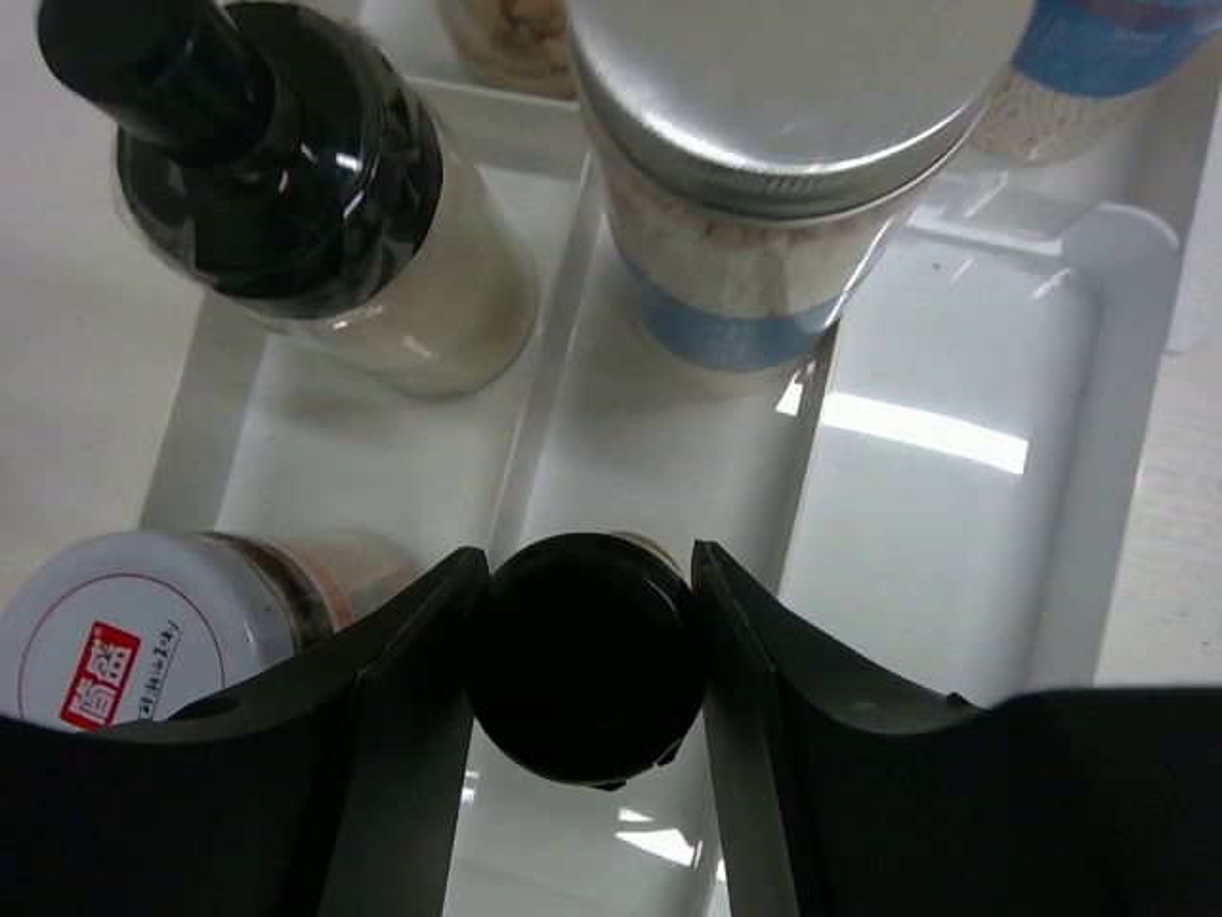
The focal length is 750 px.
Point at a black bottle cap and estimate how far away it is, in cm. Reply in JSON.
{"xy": [587, 679], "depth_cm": 11.8}
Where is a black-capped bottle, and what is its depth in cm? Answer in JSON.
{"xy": [291, 176], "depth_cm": 13.1}
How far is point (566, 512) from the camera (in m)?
0.238
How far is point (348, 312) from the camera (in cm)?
15.6
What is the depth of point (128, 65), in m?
0.104
